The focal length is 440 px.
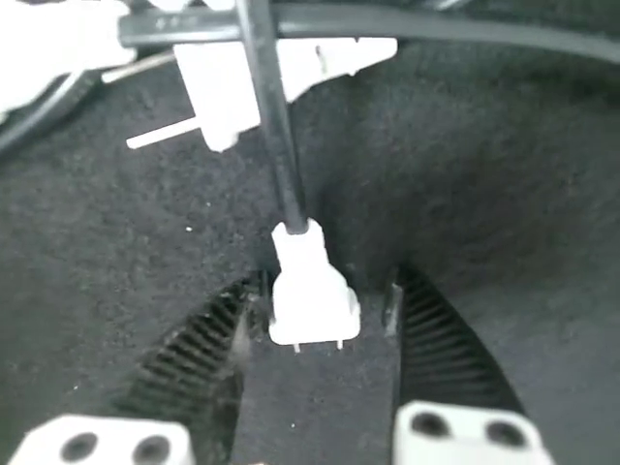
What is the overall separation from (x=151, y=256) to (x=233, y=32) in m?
0.066

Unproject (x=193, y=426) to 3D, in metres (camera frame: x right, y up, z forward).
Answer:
(-0.020, -0.036, 0.079)

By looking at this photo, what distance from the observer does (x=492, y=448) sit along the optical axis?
0.234ft

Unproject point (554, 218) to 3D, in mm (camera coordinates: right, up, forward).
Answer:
(58, 2, 103)

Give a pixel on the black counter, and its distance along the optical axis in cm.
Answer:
[504,193], 10.0 cm

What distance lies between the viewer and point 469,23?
74mm

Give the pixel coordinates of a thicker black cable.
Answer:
(436, 30)

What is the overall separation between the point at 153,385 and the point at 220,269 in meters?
0.036

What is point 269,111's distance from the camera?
2.95 inches

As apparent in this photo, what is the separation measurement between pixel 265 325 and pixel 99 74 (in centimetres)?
7.1

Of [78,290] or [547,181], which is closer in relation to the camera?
[547,181]

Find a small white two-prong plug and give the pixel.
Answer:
(312,300)

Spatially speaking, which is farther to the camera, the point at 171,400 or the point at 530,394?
the point at 530,394

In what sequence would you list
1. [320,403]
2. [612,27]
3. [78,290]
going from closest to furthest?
[612,27], [78,290], [320,403]

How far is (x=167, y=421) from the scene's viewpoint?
80 mm

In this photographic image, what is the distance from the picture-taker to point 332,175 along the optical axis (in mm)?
100

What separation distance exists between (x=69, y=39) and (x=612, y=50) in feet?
0.312

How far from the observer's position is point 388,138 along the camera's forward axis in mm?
95

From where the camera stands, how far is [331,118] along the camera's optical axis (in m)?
0.093

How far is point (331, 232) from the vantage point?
0.109 metres
